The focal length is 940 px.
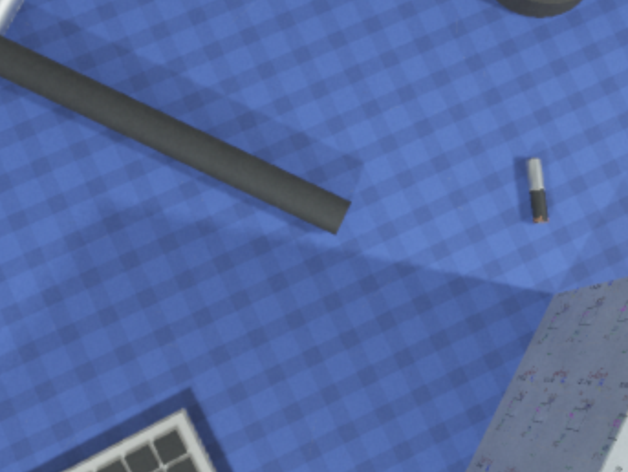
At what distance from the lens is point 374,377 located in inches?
24.39

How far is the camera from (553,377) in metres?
0.535

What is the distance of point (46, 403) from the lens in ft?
1.996

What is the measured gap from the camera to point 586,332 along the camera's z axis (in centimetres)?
52.0

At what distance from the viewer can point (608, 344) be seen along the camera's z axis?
0.473 m

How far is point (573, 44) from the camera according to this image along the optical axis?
25.84 inches

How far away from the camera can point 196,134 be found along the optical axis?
61.1 centimetres
